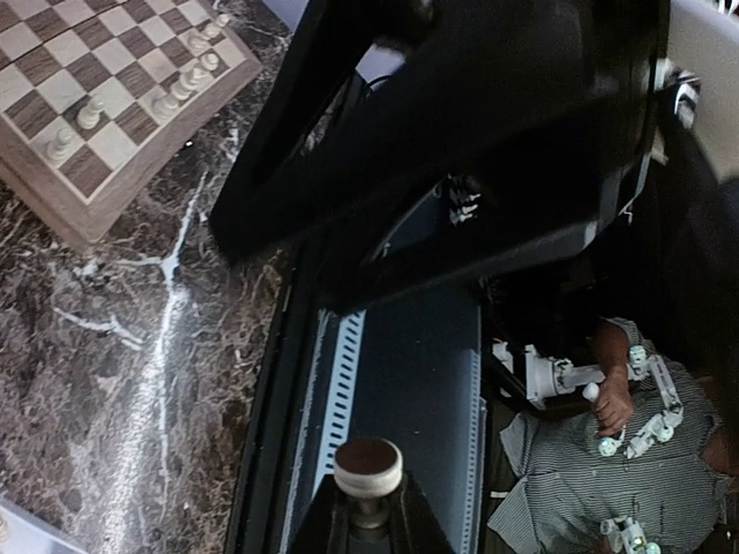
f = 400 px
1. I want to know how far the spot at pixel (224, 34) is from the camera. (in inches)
13.8 in, roughly.
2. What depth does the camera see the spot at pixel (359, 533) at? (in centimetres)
The spot at pixel (359, 533) sits about 6.5 cm away.
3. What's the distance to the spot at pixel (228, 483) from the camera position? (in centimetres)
I'd say 27.6 cm.
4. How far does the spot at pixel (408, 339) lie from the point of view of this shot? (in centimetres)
54.7 cm or so.
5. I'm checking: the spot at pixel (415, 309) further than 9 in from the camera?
yes
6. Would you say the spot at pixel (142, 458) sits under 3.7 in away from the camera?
no
